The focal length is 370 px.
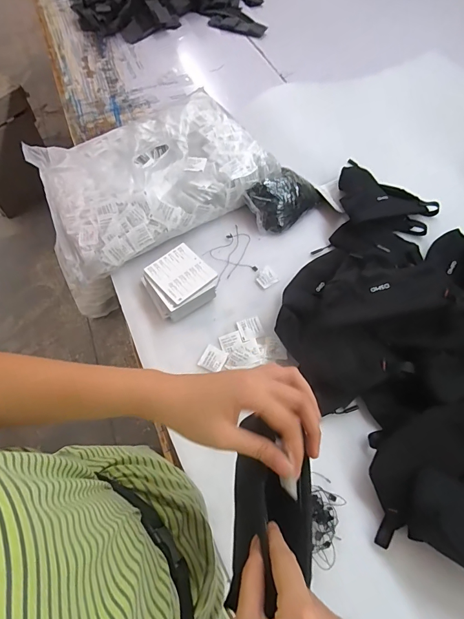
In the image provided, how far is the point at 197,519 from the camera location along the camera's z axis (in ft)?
1.252

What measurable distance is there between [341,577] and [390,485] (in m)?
0.132

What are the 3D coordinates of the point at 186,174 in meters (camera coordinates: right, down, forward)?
(-0.089, -0.264, 0.728)

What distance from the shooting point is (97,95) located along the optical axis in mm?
1058

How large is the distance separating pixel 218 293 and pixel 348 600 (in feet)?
1.595

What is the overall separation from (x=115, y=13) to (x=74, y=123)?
47.9cm

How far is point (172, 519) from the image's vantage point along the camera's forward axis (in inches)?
14.49

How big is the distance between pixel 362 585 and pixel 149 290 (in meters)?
0.541

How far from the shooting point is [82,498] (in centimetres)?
27.3

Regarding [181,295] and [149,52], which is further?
[149,52]

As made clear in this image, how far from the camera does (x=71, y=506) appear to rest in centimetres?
25.2

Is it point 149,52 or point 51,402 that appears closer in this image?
point 51,402

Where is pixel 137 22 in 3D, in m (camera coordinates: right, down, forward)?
(-0.299, -0.908, 1.174)

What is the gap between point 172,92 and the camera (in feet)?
3.430

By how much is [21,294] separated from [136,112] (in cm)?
106.3

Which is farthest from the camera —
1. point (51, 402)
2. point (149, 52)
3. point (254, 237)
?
point (149, 52)

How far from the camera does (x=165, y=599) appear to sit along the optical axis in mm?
282

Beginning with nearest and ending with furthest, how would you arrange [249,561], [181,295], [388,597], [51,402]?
1. [249,561]
2. [51,402]
3. [388,597]
4. [181,295]

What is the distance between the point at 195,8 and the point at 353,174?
956mm

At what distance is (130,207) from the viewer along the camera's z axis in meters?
0.692

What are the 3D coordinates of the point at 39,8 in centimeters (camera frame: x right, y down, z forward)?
(-70.5, -110.6, 136.2)

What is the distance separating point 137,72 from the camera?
1127 mm

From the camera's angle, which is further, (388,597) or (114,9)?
(114,9)
